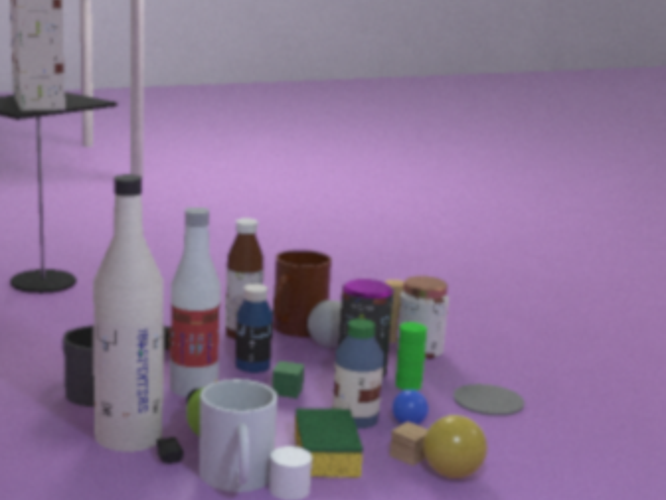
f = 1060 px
Query: How far is the cylinder near 289,473 to the bottle near 194,309? Roughly is fine. Answer in a sentence.
Result: The distance is about 1 foot.
Query: How far is pixel 449,394 to the sponge near 329,441? Roughly is fine. Answer in a sentence.
Result: The distance is about 1 foot.
Query: How far is pixel 285,333 to the box near 36,34? Roughly is fine. Answer in a sentence.
Result: The distance is about 2 feet.
Query: How far is pixel 125,297 to pixel 279,163? Roughly is fine. Answer in a sentence.
Result: The distance is about 5 feet.
Query: Going by depth from the camera, is the bottle near 194,309 the nearer one relative to the box near 36,34?
Result: yes
Query: In the actual world, pixel 477,431 is how far from pixel 206,323? Roughly is fine. Tell me briefly.
Result: Best guess: 1 foot.
Query: What distance is pixel 206,323 from the camera at? Roughly is fine. Tell me briefly.
Result: Looks like 4 feet.
Query: Estimate the distance between the camera and the sponge near 329,441. Roughly is fine. Answer in a sentence.
Result: The depth is 4 feet.
